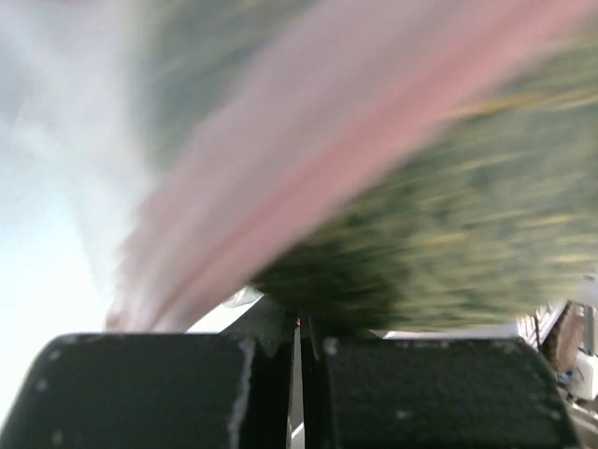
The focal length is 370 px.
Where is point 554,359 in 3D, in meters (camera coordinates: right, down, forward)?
(1.051, 0.550, 1.505)

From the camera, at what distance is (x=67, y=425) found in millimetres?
30

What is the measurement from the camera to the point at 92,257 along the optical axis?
0.284m

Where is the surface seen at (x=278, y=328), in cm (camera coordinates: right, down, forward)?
(-0.5, 2.3, 8.3)

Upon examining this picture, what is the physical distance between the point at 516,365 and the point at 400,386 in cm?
1.1

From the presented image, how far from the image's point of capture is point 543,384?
1.25 inches

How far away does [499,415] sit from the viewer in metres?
0.030

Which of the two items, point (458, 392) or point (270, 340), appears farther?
point (270, 340)

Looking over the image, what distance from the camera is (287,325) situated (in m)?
0.086

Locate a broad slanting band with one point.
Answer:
[308, 158]

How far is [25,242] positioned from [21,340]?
0.075 metres

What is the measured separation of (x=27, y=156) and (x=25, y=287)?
0.317 feet

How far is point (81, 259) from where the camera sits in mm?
288

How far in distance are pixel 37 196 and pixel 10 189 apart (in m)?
0.016

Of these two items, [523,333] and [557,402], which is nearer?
[557,402]

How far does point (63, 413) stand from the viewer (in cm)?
3.0

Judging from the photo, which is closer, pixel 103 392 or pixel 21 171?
pixel 103 392

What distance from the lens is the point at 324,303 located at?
9.7cm
